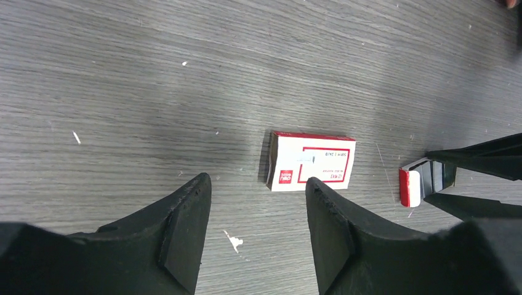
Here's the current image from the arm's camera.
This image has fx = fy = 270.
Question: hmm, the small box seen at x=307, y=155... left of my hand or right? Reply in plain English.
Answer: The answer is right.

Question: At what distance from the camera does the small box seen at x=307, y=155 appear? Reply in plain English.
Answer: The camera is 0.186 meters from the small box seen at x=307, y=155.

